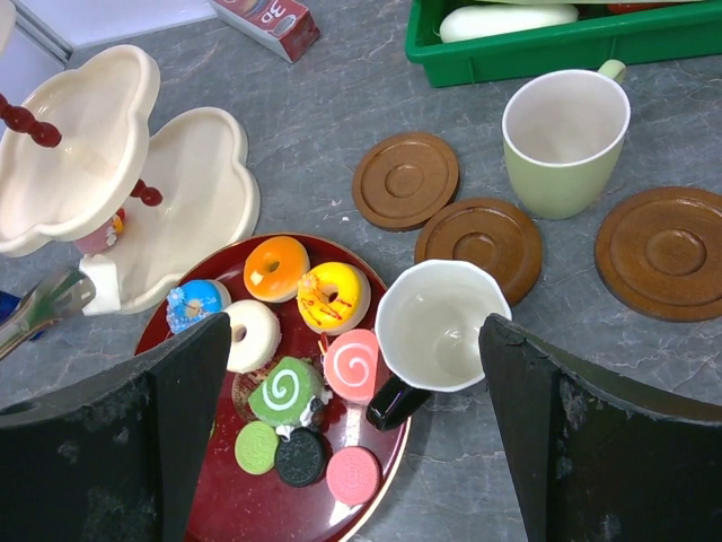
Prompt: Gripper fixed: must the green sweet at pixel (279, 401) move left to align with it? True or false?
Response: false

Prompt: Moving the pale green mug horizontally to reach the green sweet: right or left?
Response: left

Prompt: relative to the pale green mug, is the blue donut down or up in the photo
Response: down

